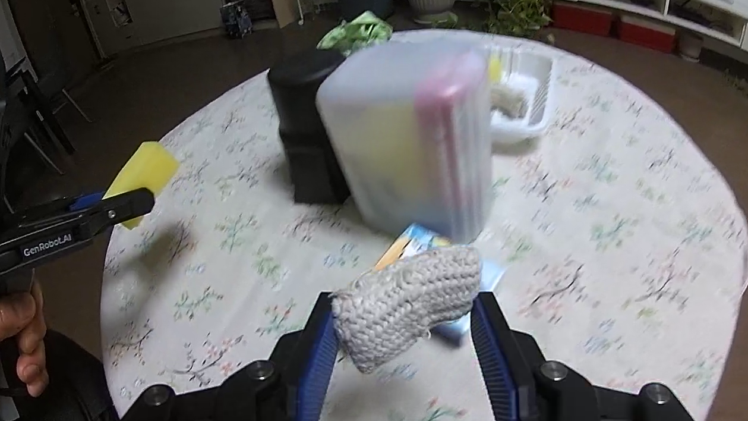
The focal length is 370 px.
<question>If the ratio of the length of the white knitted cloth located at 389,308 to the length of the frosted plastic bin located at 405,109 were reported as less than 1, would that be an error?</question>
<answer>No</answer>
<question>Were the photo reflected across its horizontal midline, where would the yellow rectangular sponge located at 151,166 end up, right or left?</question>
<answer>Left</answer>
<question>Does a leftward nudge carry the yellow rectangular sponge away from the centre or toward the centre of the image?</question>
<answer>Away from the centre</answer>
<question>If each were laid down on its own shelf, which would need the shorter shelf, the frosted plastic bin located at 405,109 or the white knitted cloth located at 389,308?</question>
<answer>The white knitted cloth</answer>
